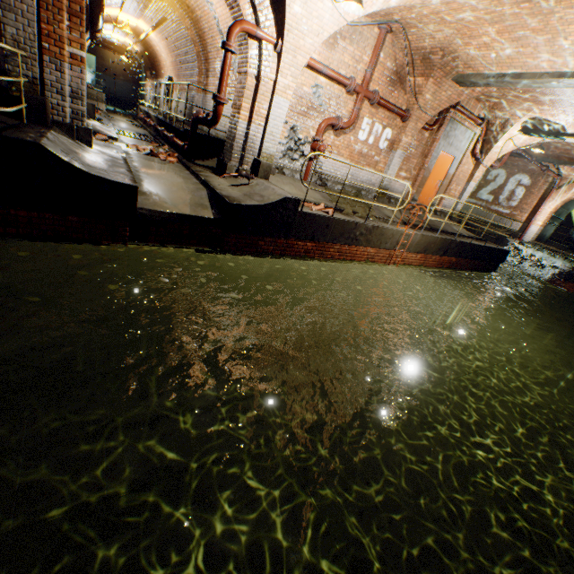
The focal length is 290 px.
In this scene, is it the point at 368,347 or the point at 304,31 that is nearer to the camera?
the point at 304,31

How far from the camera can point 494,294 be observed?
18.6 metres

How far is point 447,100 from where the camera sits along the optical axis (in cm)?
923

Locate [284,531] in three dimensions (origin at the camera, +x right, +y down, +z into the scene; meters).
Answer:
(-0.04, 4.82, 5.66)

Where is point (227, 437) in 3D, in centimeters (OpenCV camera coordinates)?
(-140, 354, 676)

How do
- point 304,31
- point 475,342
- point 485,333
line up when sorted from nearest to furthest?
1. point 304,31
2. point 475,342
3. point 485,333

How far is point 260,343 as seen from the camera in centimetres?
863

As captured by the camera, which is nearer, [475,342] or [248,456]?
[248,456]

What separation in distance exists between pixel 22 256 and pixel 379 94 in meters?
9.86

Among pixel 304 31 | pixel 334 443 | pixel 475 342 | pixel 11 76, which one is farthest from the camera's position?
pixel 475 342

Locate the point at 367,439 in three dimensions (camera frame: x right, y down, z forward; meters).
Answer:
(2.29, 4.33, 8.18)

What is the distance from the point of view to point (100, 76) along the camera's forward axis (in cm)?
2725

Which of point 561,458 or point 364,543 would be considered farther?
point 561,458

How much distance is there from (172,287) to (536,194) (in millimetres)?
22944

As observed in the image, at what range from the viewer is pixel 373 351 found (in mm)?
11156

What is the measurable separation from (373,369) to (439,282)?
15.9 ft

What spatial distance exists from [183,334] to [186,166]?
5020 millimetres

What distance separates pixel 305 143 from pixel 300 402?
7.54m

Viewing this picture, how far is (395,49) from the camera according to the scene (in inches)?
327

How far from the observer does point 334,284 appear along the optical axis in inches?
350

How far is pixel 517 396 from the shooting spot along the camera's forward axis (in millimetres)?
12688

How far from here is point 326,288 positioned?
877 cm

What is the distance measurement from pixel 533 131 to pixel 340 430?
42.1 feet
